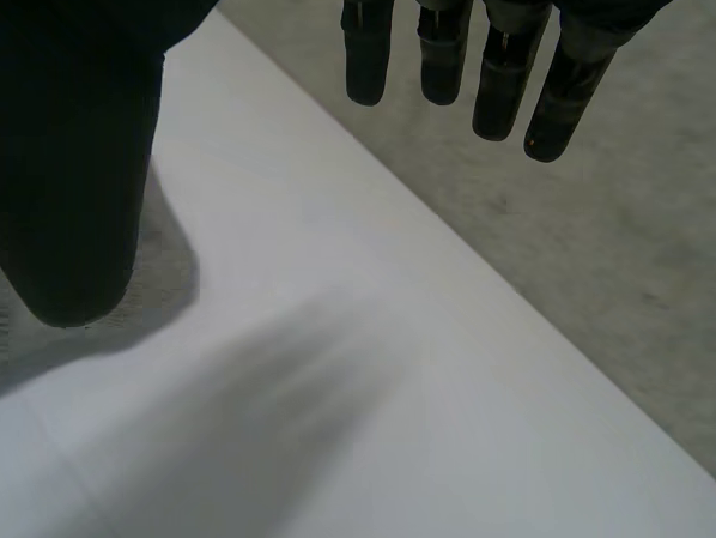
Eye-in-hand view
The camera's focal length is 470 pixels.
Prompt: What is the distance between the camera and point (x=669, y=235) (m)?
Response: 0.537

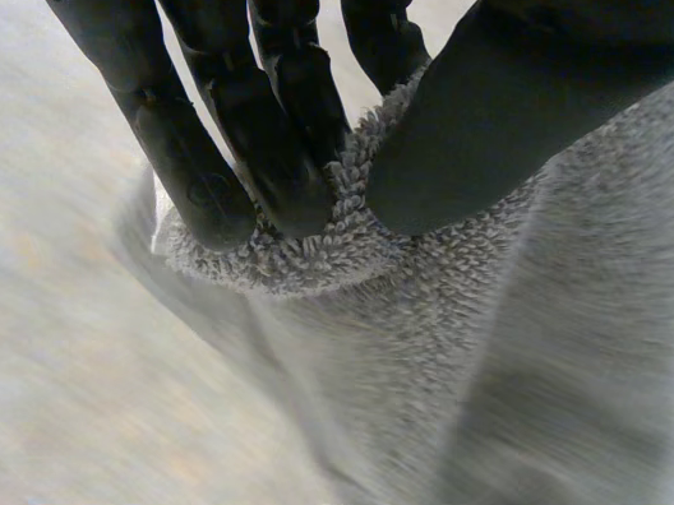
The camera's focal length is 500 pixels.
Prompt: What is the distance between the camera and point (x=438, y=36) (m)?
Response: 0.664

